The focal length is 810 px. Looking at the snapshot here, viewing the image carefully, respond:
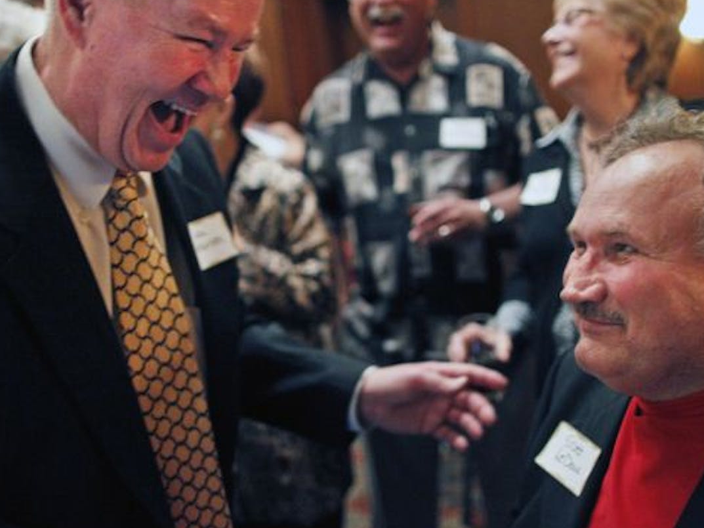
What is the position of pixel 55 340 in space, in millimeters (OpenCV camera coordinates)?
(-453, 117, 1249)

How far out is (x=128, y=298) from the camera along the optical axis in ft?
4.62

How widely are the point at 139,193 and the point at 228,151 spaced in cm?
106

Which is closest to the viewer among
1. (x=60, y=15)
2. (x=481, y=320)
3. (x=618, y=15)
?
(x=60, y=15)

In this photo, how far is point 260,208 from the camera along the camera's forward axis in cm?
244

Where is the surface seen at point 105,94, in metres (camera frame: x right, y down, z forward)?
(-0.38, -0.26, 1.25)

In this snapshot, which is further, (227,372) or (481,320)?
(481,320)

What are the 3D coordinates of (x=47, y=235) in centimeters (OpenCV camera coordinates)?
(-47, -4, 126)

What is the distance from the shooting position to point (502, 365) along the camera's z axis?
229cm

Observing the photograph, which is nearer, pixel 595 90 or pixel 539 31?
pixel 595 90

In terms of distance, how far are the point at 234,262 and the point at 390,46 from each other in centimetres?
127

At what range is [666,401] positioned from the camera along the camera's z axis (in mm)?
1361

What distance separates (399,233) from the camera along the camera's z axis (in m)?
2.65

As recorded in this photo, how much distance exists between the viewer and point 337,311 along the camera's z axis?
2.66m

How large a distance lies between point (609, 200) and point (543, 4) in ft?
4.39

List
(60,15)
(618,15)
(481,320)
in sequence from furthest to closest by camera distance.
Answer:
1. (481,320)
2. (618,15)
3. (60,15)

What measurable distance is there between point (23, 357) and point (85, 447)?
0.18 metres

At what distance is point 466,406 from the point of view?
1.70 m

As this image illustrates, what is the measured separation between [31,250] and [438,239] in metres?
1.42

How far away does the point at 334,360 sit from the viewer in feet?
5.98

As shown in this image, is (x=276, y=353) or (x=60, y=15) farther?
(x=276, y=353)

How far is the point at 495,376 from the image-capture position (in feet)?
5.49

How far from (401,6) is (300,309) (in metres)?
1.05
